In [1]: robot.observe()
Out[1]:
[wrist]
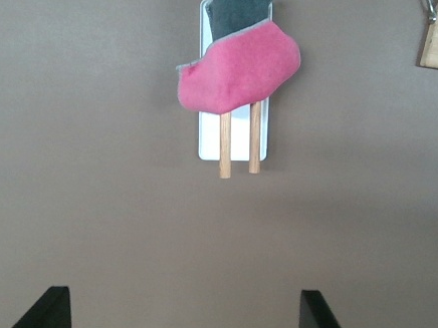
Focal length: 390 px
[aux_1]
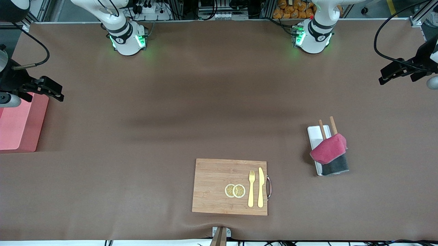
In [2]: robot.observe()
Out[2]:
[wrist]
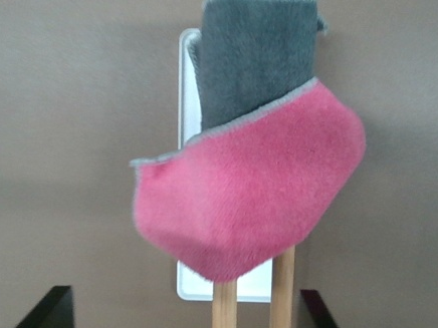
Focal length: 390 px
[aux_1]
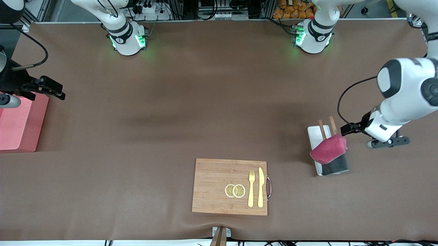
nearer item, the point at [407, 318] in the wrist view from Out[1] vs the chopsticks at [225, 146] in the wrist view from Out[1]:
The chopsticks at [225, 146] in the wrist view from Out[1]
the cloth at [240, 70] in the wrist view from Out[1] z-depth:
18.6 in
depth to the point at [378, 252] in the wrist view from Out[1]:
25.6 in
